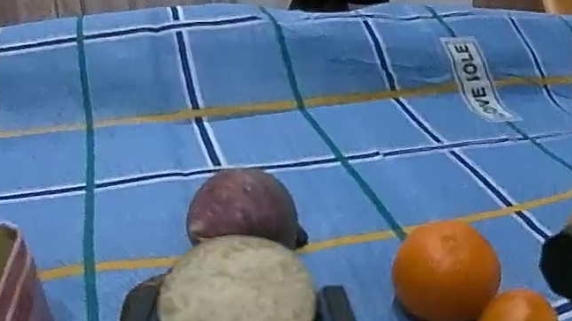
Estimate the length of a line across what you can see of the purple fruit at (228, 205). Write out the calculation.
Real size ≈ 4.6 cm
Endpoints: (189, 204), (296, 209)
Apparent size = √((296 - 189)² + (209 - 204)²) = 107 px
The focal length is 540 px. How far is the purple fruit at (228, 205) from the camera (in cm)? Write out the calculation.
Depth = focal length × real size / apparent size = 540 × 4.6 / 107 = 23.2 cm
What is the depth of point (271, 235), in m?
0.224
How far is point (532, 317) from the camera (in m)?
0.173
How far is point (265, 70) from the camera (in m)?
0.405
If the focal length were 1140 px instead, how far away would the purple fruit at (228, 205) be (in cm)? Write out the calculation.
Depth = focal length × real size / apparent size = 1140 × 4.6 / 107 = 49.0 cm
